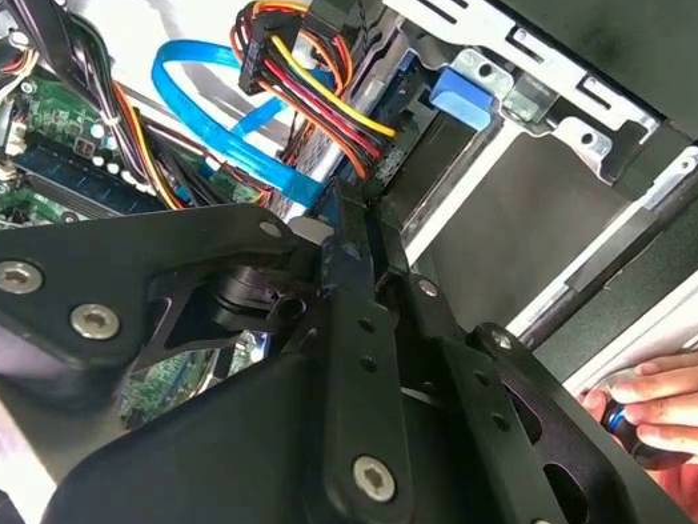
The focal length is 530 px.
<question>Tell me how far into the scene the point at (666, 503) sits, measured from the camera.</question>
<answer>around 96 millimetres</answer>
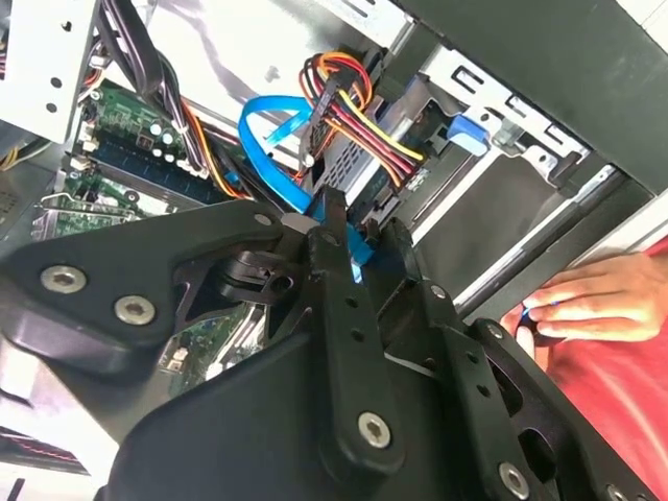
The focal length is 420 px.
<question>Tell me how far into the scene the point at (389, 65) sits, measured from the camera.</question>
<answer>around 142 millimetres</answer>
